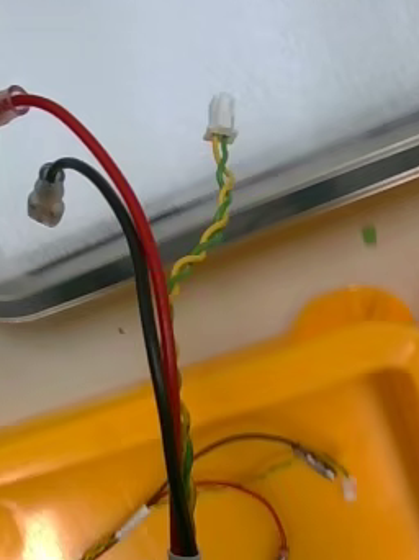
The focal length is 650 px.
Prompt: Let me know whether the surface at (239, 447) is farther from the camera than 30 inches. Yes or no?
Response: no

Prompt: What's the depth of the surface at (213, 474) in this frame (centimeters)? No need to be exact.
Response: 29 centimeters

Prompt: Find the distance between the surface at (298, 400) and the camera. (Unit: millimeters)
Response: 277 millimeters

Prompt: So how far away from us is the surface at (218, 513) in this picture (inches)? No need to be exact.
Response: 12 inches

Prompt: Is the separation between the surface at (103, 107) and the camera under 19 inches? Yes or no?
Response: yes

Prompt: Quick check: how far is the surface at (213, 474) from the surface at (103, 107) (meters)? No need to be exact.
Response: 0.16 meters

